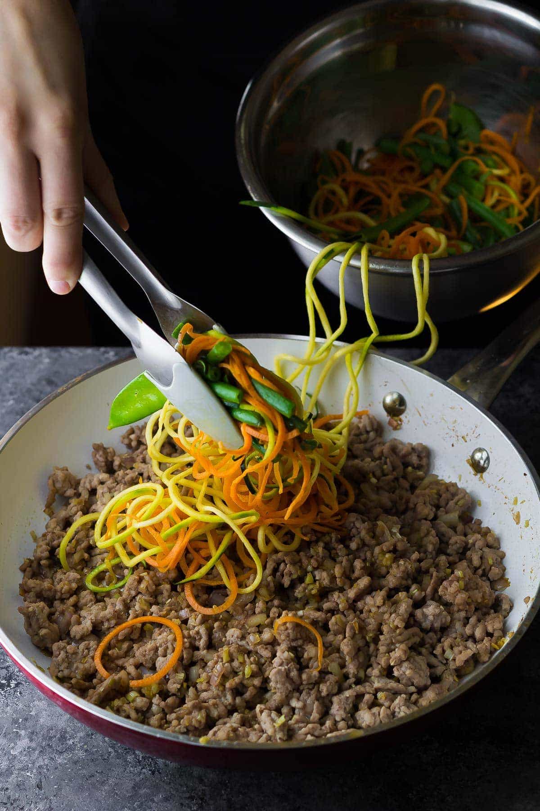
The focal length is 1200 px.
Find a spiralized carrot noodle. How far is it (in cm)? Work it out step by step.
Pixel: (138, 622)
Opposite edges: (94, 658), (183, 641)
Span in the image = √((183 − 94)² + (658 − 641)²) = 91 px
Physical span ≈ 4.4 cm
Distance = focal length × physical span / span in the image = 1200 × 4.4 / 91 = 58.0 cm
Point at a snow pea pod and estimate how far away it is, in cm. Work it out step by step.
Pixel: (135, 402)
Opposite edges: (107, 426), (155, 387)
Span in the image = √((155 − 107)² + (426 − 387)²) = 62 px
Physical span ≈ 3.4 cm
Distance = focal length × physical span / span in the image = 1200 × 3.4 / 62 = 65.8 cm
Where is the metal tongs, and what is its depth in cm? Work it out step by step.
Pixel: (146, 337)
Opposite edges: (86, 189), (227, 447)
Span in the image = √((227 − 86)² + (447 − 189)²) = 294 px
Physical span ≈ 14.7 cm
Distance = focal length × physical span / span in the image = 1200 × 14.7 / 294 = 60.0 cm
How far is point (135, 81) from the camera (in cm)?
81.9
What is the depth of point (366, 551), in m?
0.635
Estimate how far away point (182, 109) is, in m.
0.835
